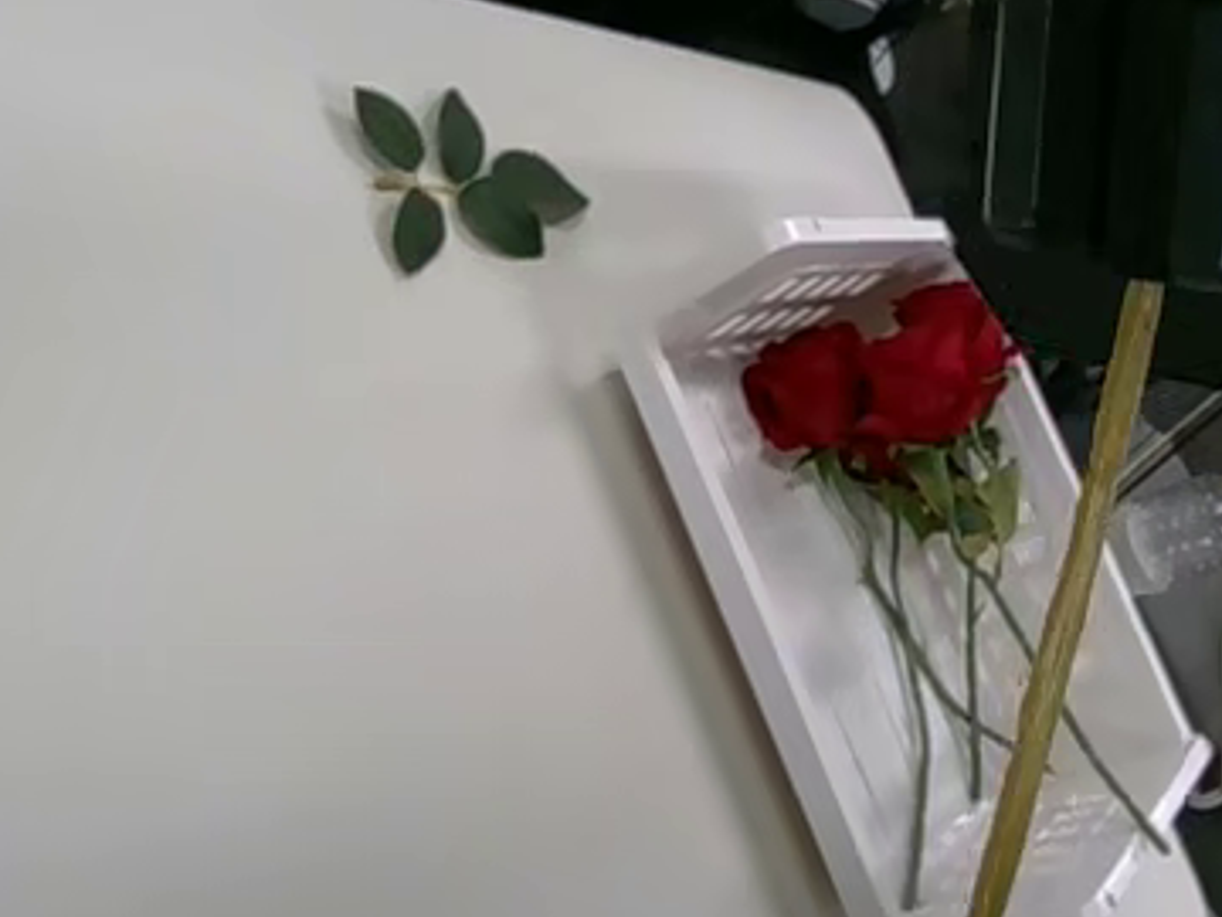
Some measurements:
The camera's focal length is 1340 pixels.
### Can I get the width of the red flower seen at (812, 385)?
Approx. 6.6 centimeters

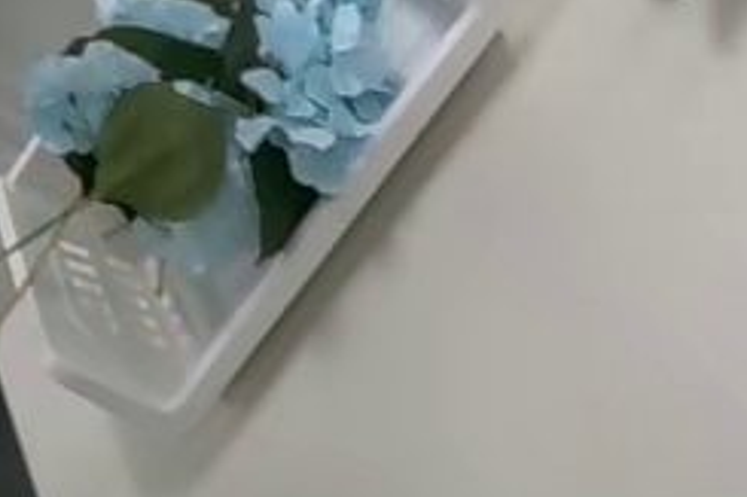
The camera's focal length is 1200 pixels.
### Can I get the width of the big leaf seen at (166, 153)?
Approx. 7.7 centimeters

